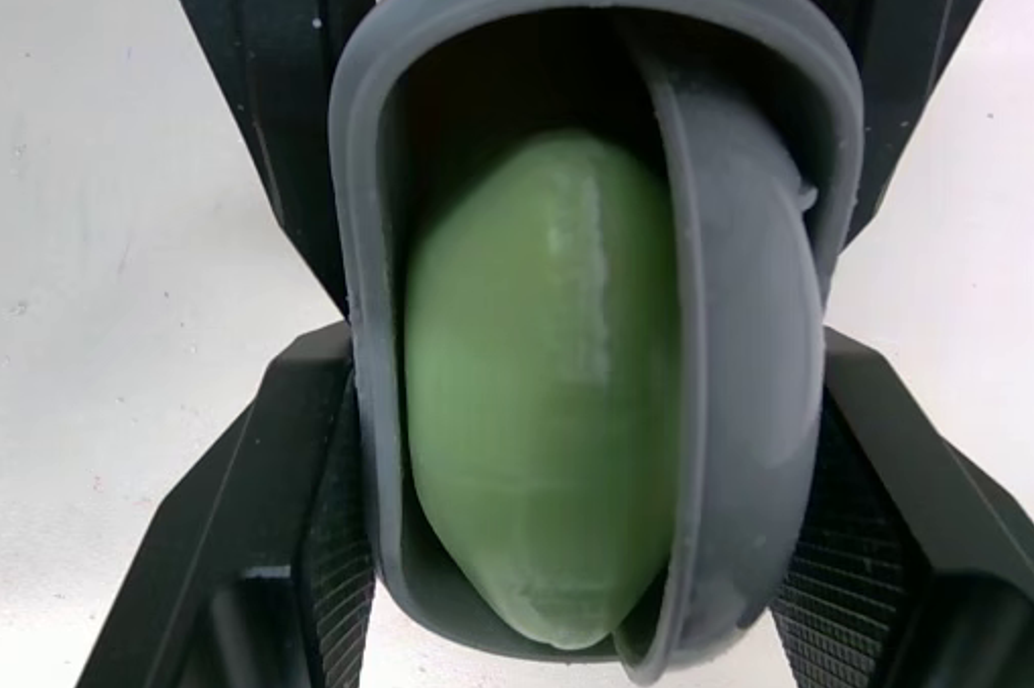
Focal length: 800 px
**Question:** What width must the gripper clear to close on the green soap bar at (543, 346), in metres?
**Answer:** 0.021 metres

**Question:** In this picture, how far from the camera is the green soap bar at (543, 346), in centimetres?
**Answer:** 5.6 centimetres

